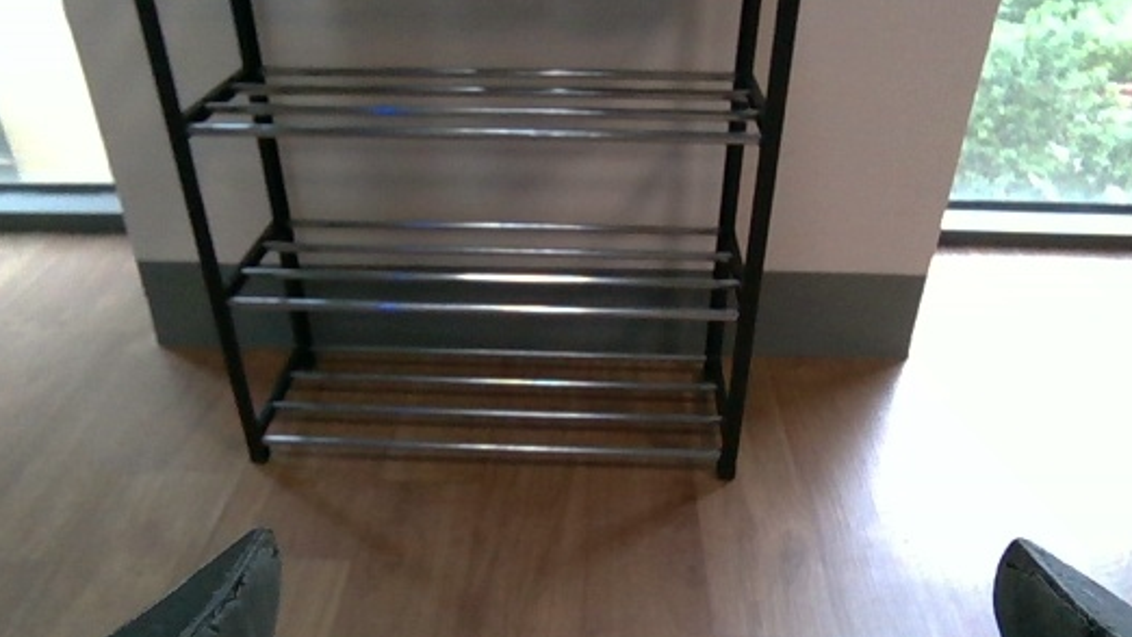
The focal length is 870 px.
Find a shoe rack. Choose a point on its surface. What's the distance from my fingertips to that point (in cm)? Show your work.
Where the fingertips would meet: at (636, 561), depth ≈ 10.0 cm
Shoe rack: at (619, 401), depth ≈ 101.0 cm
Ahead = object depth − fingertip depth = 101.0 − 10.0 = 91.0 cm
Right of the fingertips ≈ 5.1 cm
Down from the fingertips ≈ 1.7 cm
Total distance = √(ahead² + right² + down²) = √(91.0² + 5.1² + 1.7²) = 91.2 cm
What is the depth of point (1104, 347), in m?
1.11
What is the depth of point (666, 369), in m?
1.07
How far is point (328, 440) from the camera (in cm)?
91.5
